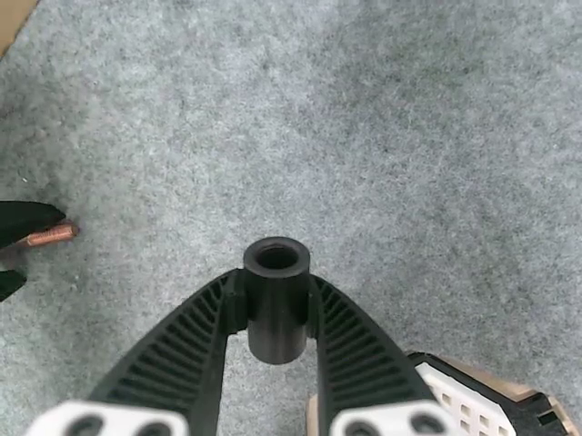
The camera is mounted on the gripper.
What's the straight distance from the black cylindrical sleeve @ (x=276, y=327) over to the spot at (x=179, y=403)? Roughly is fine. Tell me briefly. Roughly 0.04 meters in a straight line.
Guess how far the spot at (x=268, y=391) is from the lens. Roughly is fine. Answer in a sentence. I'd estimate 0.25 meters.
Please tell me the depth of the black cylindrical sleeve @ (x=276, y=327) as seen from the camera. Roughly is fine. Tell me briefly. Looks like 0.12 meters.
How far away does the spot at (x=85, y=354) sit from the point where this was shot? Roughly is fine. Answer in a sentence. The spot at (x=85, y=354) sits about 0.27 meters away.
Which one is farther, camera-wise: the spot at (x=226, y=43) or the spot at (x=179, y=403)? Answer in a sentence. The spot at (x=226, y=43) sits farther back.
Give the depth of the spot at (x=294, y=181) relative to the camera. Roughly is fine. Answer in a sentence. It's roughly 0.24 meters from the lens.
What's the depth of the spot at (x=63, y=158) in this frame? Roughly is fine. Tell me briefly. Looks like 0.26 meters.
